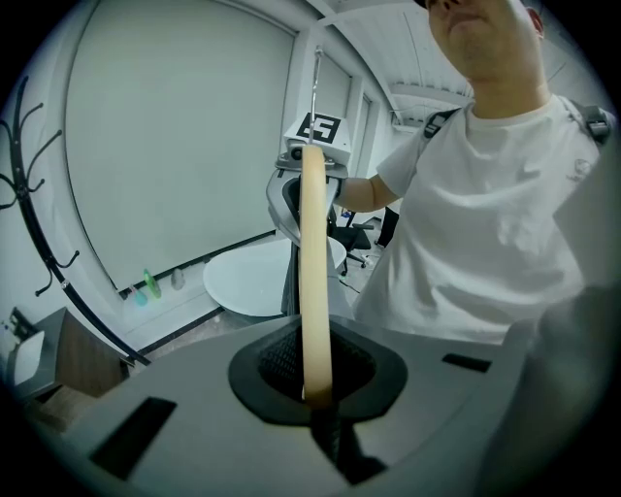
For this image, determine the depth of the surface at (226, 130).
76.3 cm.
Depth to the surface at (252, 232), please.
135.4 cm.
Which one is more in the foreground, the surface at (389, 201) or the surface at (210, 214)?
The surface at (389, 201).
is the surface at (211, 326) more distant from the lens than the surface at (365, 168)
(Y/N)
N.
So how far away from us is the surface at (262, 118) in this picture?
89.9 cm.
What's the length of the vector from the surface at (389, 201) to the surface at (252, 232)?
125.3 cm.
how far between the surface at (211, 326) and the surface at (226, 130)
148.2 cm.
